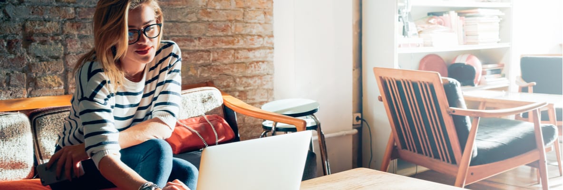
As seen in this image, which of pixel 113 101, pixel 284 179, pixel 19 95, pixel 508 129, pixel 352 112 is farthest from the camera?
pixel 352 112

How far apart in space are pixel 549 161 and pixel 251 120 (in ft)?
7.50

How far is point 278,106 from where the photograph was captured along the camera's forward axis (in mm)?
2605

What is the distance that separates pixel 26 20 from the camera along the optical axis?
2.21 meters

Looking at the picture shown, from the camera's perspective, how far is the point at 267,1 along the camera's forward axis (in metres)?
2.87

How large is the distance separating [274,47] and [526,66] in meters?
2.11

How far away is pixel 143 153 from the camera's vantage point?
1.41 m

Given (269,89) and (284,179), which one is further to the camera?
(269,89)

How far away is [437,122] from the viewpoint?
2506 mm

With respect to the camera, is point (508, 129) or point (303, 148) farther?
point (508, 129)

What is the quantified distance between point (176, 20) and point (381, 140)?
1.57m

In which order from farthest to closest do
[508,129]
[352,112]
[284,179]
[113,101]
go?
[352,112] → [508,129] → [113,101] → [284,179]

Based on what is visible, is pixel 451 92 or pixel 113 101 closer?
pixel 113 101

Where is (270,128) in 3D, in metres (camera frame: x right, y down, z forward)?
(-0.06, 0.17, 2.53)

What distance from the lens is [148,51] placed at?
1521 millimetres

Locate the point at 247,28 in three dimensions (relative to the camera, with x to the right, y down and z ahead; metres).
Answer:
(-0.19, -0.37, 2.83)

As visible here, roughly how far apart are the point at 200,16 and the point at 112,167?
1497 mm

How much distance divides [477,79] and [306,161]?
71.5 inches

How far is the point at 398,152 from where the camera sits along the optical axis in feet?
9.53

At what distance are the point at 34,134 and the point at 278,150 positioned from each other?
1.49m

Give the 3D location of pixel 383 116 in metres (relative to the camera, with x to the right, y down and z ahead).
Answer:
(0.67, 0.14, 3.27)

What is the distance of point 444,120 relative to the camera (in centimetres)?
245

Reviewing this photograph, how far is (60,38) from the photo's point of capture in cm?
231
